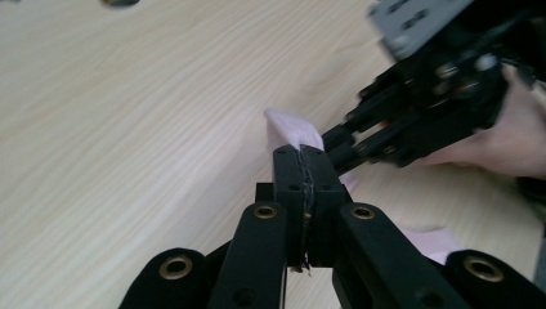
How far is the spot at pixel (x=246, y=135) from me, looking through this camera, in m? Around 0.266 m.
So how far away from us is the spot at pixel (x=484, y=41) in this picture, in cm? The depth is 14.3 cm.
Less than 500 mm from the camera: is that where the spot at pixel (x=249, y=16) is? Yes
